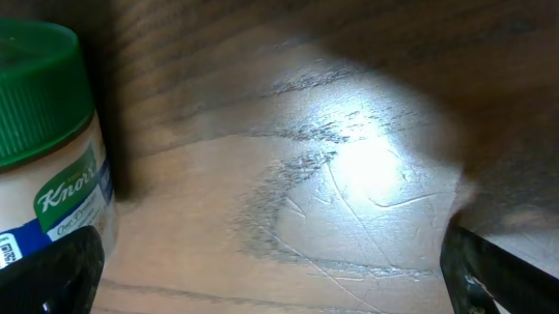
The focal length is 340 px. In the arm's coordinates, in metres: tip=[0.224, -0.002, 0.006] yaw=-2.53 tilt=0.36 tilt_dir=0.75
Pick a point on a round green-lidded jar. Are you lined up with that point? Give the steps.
Round green-lidded jar: pixel (25, 181)
Spot straight below the gripper: (291, 208)
Error right in the image ≈ -0.058 m
Error up in the image ≈ 0.025 m
Image right, in the arm's axes = (cos(yaw), sin(yaw)) = (cos(-2.53), sin(-2.53)) = (-0.819, -0.574)
Image up, in the arm's axes = (-sin(yaw), cos(yaw)) = (0.574, -0.819)
Move = error right * image right + error up * image up = -0.058 * (-0.819, -0.574) + 0.025 * (0.574, -0.819) = (0.062, 0.013) m
Goal = tip + move = (0.224, -0.002) + (0.062, 0.013) = (0.286, 0.011) m
Length of the move = sqrt(0.062^2 + 0.013^2) = 0.063 m
Lined up (within 0.02 m)? 0.063 >= 0.02, so no
